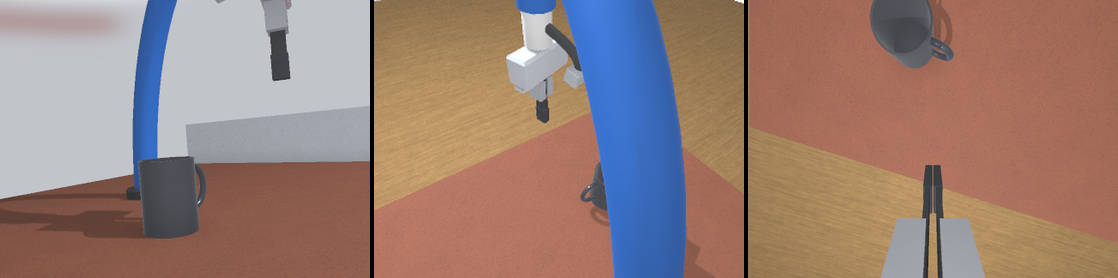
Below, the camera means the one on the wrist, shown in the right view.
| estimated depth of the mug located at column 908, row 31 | 0.266 metres |
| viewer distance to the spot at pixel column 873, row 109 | 0.310 metres |
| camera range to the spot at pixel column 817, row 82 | 0.298 metres |
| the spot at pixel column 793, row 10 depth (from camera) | 0.267 metres |
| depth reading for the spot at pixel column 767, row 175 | 1.238 metres |
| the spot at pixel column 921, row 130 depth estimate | 0.318 metres |
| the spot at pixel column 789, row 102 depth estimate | 0.311 metres |
